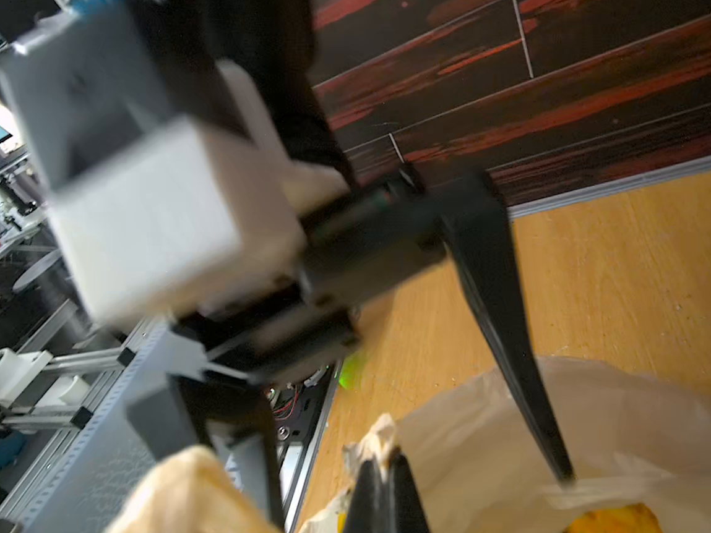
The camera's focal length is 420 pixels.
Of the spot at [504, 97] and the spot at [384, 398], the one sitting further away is the spot at [504, 97].
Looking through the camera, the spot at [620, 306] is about 442 mm away.
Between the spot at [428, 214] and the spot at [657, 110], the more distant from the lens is the spot at [657, 110].
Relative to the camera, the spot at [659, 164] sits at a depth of 604 mm.
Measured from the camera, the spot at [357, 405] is 520 mm away.
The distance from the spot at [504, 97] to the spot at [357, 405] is 456 mm.
